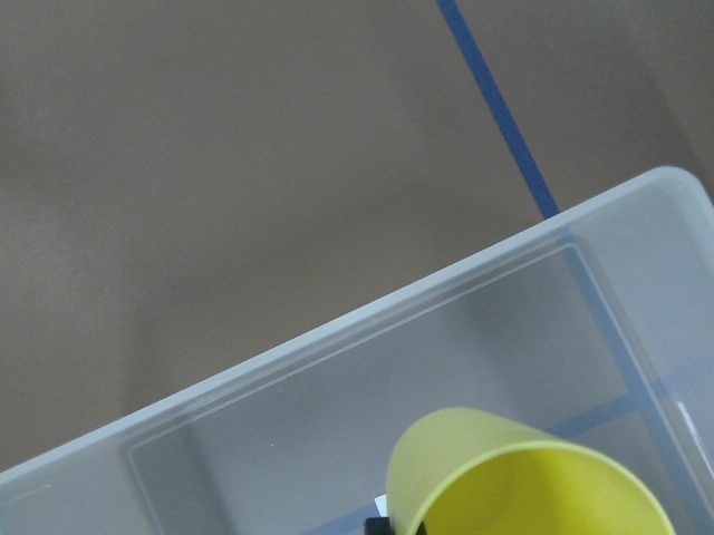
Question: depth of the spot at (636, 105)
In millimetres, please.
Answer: The camera is 303 mm from the spot at (636, 105).

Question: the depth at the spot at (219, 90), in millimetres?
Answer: Approximately 319 mm.

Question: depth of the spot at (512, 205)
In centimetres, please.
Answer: Roughly 30 cm from the viewpoint.

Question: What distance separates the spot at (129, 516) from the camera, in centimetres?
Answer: 30 cm, roughly.

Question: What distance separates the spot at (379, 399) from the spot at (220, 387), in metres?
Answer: About 0.12 m, straight-line.

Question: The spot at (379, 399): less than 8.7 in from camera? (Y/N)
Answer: N

